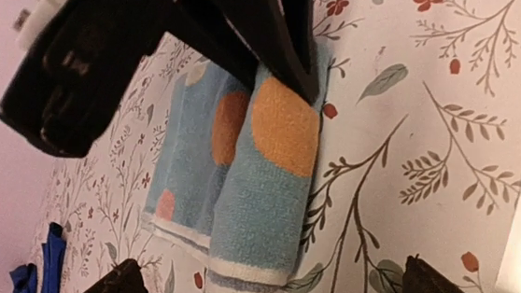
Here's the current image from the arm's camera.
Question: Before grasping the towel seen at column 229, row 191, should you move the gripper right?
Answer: no

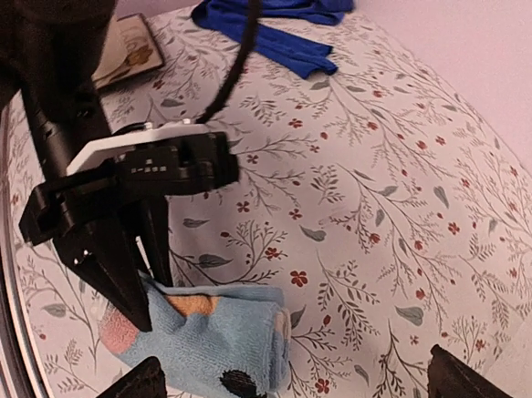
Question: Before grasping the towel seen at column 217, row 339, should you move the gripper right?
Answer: no

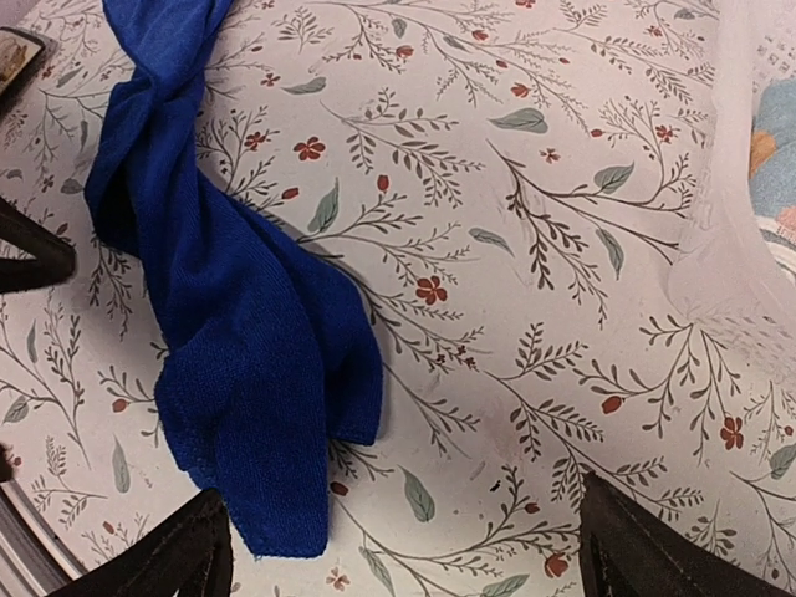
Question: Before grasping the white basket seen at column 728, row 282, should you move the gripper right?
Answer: yes

